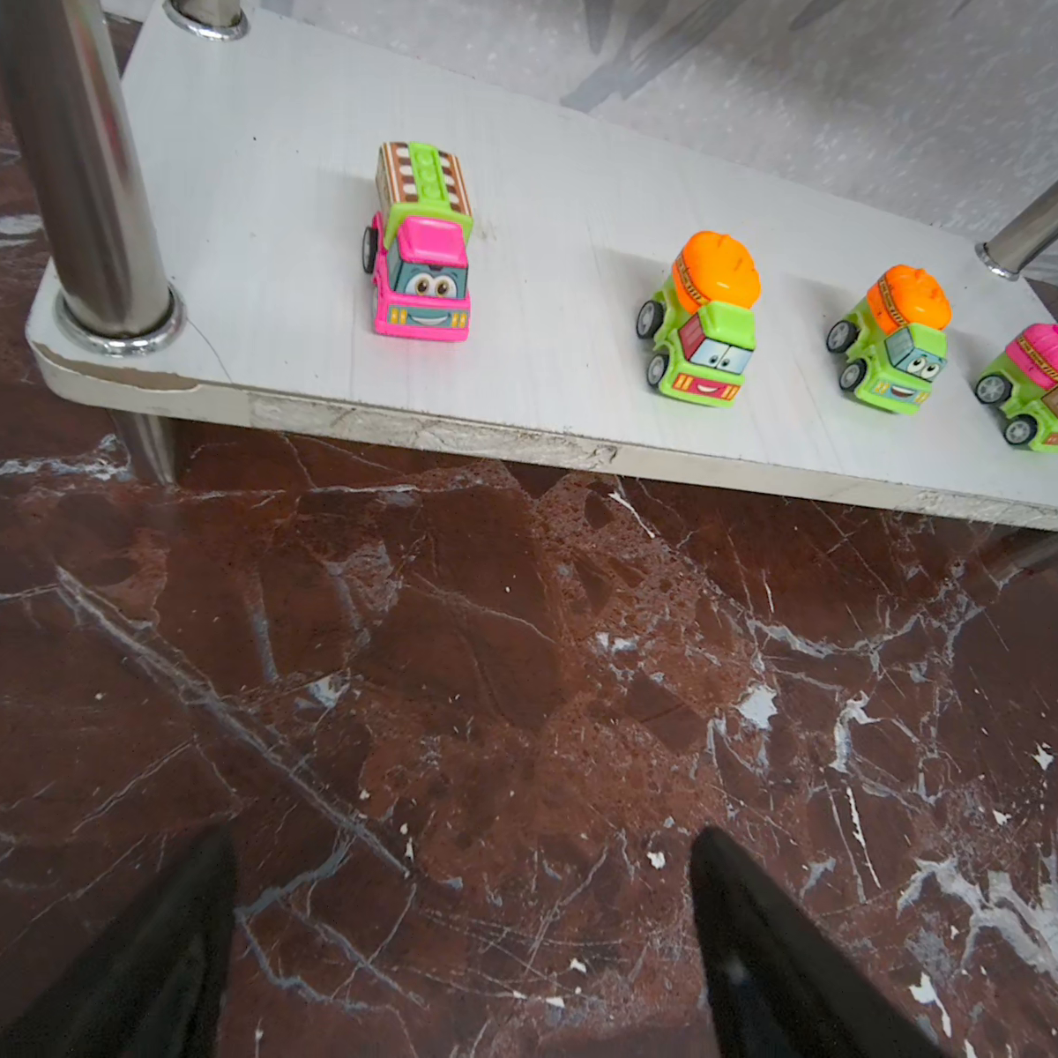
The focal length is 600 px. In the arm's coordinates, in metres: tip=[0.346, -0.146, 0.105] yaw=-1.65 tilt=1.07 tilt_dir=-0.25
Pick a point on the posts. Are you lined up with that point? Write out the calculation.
Posts: at (74, 165)
Spot straight below the gripper: (364, 902)
Gap right in the picture ~ -0.088 m
Gap up in the picture ~ 0.114 m
Picture right, in the arm's axes = (cos(yaw), sin(yaw)) = (cos(-1.65), sin(-1.65)) = (-0.079, -0.997)
Picture up, in the arm's axes = (-sin(yaw), cos(yaw)) = (0.997, -0.079)
Move = gap right * picture right + gap up * picture up = -0.088 * (-0.079, -0.997) + 0.114 * (0.997, -0.079) = (0.121, 0.079) m
Goal = tip + move = (0.346, -0.146) + (0.121, 0.079) = (0.467, -0.067) m
Distance to move = sqrt(0.121**2 + 0.079**2) = 0.145 m
Lined up (within 0.02 m)? 0.145 >= 0.02, so no
